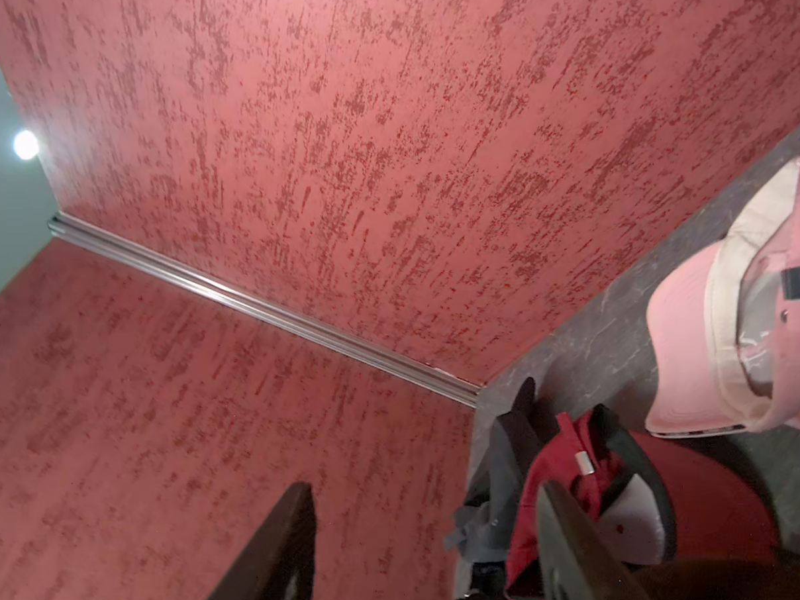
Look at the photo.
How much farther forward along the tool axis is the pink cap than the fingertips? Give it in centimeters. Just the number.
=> 18.1
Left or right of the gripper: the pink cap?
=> right
